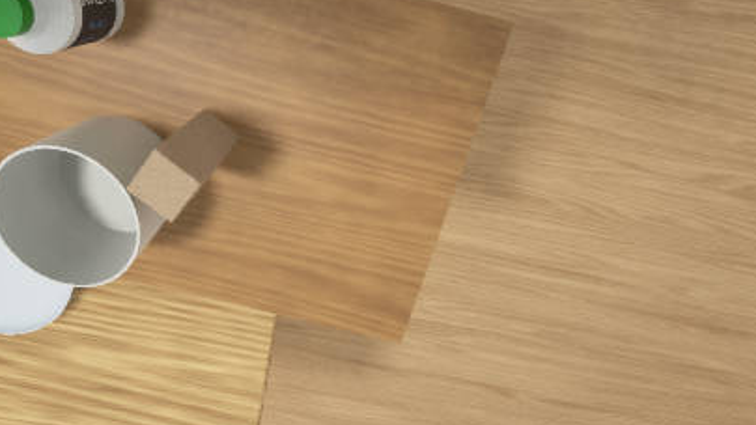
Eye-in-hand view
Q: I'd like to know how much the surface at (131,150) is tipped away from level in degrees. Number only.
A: 89
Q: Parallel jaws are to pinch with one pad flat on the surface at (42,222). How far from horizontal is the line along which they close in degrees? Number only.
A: 1
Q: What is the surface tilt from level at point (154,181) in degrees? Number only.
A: 0
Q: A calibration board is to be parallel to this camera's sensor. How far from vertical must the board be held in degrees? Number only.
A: 68
